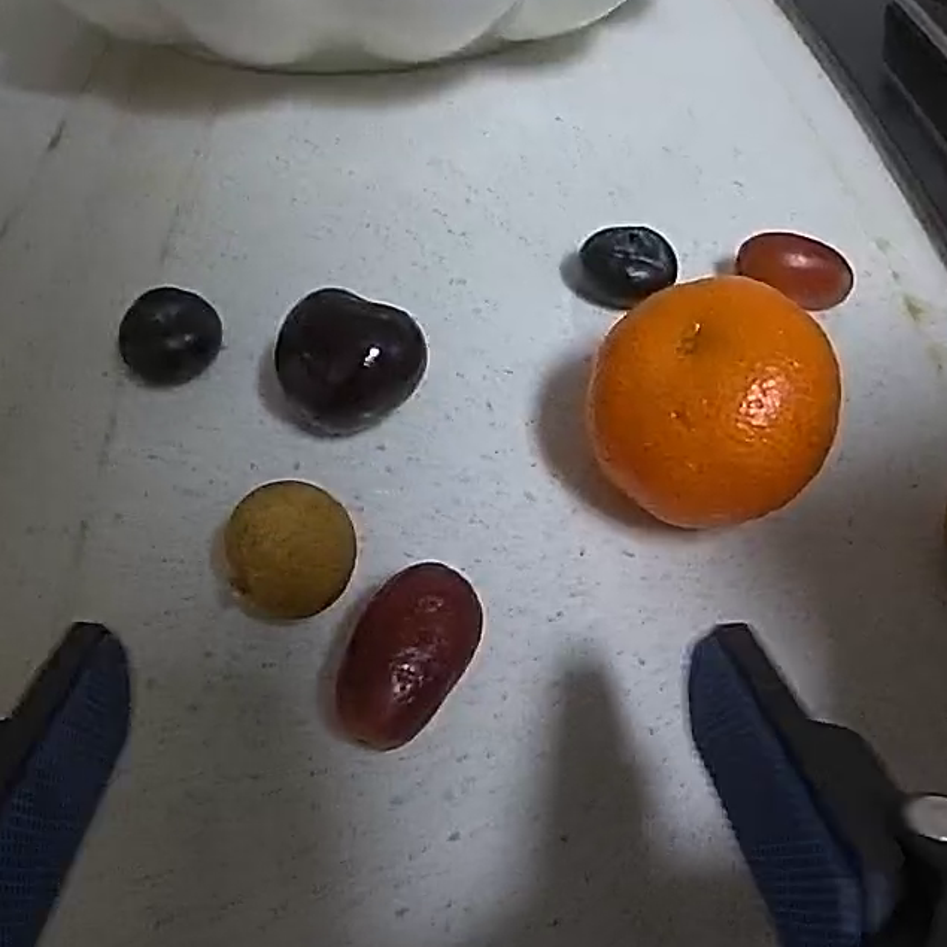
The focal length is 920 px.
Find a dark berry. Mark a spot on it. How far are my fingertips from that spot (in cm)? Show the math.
Where the fingertips would meet: at (404, 628), depth ≈ 13.1 cm
Dark berry: at (173, 327), depth ≈ 18.7 cm
Forward = object depth - fingertip depth = 18.7 - 13.1 = 5.6 cm
Right of the fingertips ≈ -4.8 cm
Down from the fingertips ≈ -4.8 cm
Total distance = √(forward² + right² + down²) = √(5.6² + (-4.8)² + (-4.8)²) = 8.8 cm
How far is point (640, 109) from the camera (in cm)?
26.4
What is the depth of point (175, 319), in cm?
18.8
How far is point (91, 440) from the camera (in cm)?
18.2
